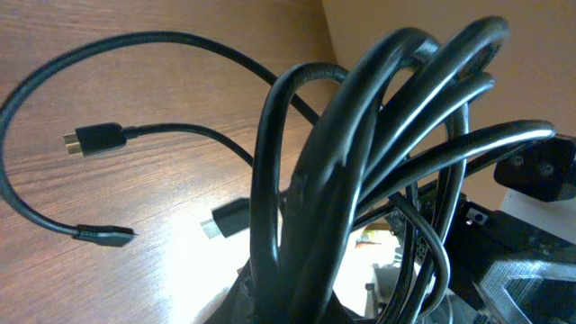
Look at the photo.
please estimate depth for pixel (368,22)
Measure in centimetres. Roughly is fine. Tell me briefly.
Looks like 82 centimetres.

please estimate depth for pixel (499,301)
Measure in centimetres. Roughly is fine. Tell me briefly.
Looks like 15 centimetres.

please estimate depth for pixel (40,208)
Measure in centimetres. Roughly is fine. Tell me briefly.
Looks like 30 centimetres.

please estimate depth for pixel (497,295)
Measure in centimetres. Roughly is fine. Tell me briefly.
Looks like 15 centimetres.

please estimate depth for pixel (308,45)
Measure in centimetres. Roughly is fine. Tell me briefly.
Looks like 77 centimetres.

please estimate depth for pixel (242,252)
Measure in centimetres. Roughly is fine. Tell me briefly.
Looks like 50 centimetres.

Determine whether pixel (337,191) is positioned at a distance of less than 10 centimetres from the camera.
yes

